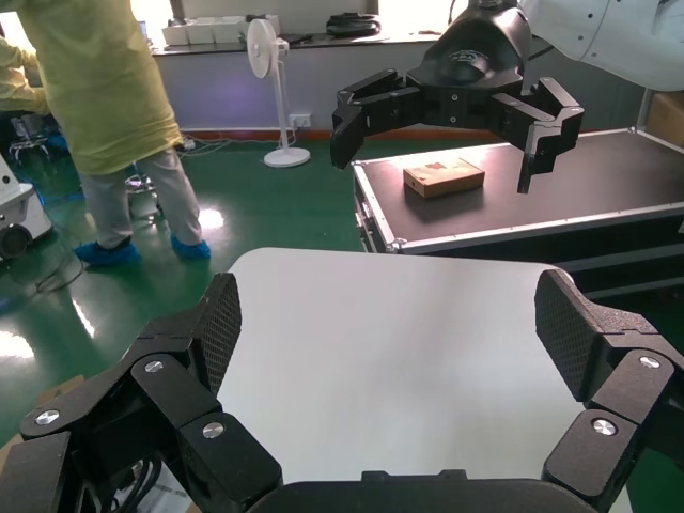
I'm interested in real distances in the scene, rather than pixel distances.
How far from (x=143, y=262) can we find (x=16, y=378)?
75.5 cm

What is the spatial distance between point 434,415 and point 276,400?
0.192 meters

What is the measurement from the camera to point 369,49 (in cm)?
326.8

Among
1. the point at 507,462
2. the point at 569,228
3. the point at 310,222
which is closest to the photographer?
the point at 507,462

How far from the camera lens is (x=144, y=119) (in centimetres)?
189.4

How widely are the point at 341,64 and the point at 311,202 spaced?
1198 millimetres

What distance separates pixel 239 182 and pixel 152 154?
1.089 m

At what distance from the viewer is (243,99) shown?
3586 mm

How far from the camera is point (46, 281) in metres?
2.149

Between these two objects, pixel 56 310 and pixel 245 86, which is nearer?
pixel 56 310

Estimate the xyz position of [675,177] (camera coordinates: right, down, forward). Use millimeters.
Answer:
(1166, -275, 1576)

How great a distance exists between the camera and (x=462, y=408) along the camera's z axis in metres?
0.544

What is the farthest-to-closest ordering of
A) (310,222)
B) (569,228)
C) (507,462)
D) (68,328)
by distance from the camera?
(310,222) → (68,328) → (569,228) → (507,462)

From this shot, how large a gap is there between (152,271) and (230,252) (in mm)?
371

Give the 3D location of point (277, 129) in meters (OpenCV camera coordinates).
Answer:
(-0.505, -0.994, 3.679)

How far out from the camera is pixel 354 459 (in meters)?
0.499

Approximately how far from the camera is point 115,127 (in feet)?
6.102

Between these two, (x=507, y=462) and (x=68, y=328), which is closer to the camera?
(x=507, y=462)

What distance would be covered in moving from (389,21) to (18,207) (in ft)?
8.999

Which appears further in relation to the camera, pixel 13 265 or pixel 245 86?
pixel 245 86

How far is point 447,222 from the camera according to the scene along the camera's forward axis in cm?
137.9

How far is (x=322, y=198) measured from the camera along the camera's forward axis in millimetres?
2858

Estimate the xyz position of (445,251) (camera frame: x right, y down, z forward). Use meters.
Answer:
(0.295, -0.014, 1.322)
